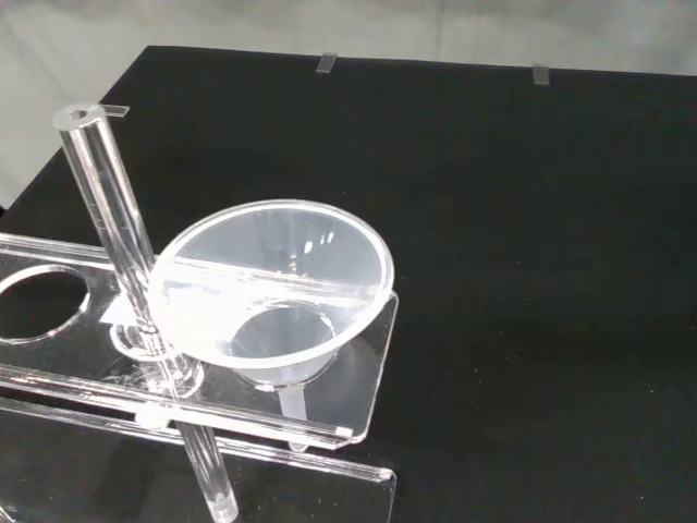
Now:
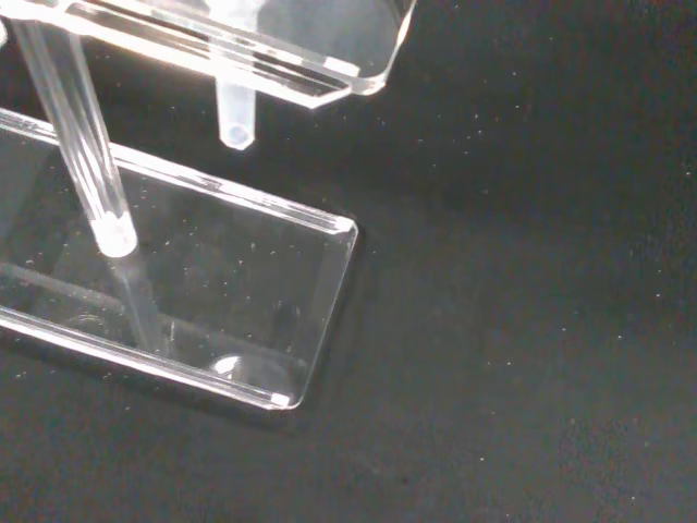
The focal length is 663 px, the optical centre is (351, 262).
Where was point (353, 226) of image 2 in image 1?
[392, 474]
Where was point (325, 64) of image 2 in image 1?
[336, 431]
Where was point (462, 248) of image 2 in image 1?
[478, 480]
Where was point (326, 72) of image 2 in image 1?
[337, 435]
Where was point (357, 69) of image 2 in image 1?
[351, 431]
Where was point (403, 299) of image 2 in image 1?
out of view
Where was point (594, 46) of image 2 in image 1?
[558, 300]
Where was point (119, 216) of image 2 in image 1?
[226, 495]
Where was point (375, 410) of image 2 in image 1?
out of view
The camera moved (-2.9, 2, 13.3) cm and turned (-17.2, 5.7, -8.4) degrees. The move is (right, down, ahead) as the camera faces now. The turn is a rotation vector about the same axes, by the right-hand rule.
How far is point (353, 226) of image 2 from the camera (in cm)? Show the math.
In image 1: (392, 474)
Lens distortion: small
Corrected for the turn = (392, 474) rotated by (17.2, -5.7, 8.4) degrees = (310, 267)
Parallax in x = 310 - 353 = -43 px
Pixels from centre = 310 - 351 = -41 px
Depth = (focal length * move right - pixels from centre * move ahead) / parallax = (663 * (-2.9) - (-41) * 13.3) / (-43) = (-1922.7 - (-545.3)) / (-43) = -1377.4 / (-43) = 32.0 cm
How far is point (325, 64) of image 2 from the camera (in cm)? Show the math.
In image 1: (336, 431)
Lens distortion: small
Corrected for the turn = (336, 431) rotated by (17.2, -5.7, 8.4) degrees = (261, 221)
Parallax in y = 221 - 64 = 157 px
Pixels from centre = 221 - 262 = -41 px
Depth = (focal length * move down - pixels from centre * move ahead) / parallax = (663 * 2 - (-41) * 13.3) / 157 = (1326 - (-545.3)) / 157 = 1871.3 / 157 = 11.9 cm
